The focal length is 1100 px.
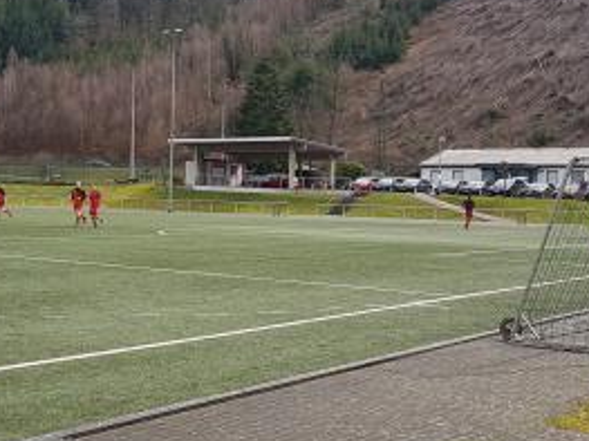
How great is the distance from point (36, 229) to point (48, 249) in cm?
994

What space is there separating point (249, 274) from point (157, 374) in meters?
10.9

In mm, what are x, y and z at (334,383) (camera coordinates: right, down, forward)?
(329, 1372, 9467)

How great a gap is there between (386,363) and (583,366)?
6.35ft

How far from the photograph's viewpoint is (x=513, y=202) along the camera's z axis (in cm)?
6558

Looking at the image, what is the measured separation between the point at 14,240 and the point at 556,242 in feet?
54.5

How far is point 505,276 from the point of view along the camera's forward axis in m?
22.4

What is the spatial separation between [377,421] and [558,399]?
1858 millimetres

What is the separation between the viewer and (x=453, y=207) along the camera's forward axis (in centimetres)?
6280

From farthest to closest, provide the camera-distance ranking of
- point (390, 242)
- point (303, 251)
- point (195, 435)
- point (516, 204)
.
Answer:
point (516, 204) → point (390, 242) → point (303, 251) → point (195, 435)

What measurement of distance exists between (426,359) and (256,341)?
2058 mm

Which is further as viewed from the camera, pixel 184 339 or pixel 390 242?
pixel 390 242

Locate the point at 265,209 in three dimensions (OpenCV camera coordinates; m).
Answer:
(-1.69, -0.65, 63.67)

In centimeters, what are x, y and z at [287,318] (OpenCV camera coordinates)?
(-9, 125, 1422)

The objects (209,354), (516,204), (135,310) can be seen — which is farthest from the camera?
(516,204)

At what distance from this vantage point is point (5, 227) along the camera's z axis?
36.8 m

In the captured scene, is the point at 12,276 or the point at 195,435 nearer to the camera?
the point at 195,435

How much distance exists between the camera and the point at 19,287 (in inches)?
671

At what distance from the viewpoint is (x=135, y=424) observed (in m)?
7.73

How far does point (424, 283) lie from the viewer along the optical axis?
65.8ft

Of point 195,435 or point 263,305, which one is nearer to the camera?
point 195,435

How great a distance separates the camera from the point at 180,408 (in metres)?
8.24

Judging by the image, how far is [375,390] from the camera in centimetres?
925
